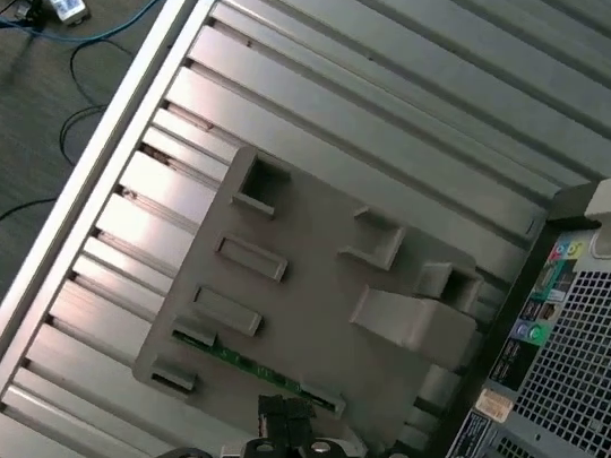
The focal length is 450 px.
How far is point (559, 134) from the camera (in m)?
0.375
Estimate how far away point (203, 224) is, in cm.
35.8
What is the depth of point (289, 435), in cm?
12.7
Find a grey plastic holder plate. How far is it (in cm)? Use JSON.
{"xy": [286, 252], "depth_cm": 36.0}
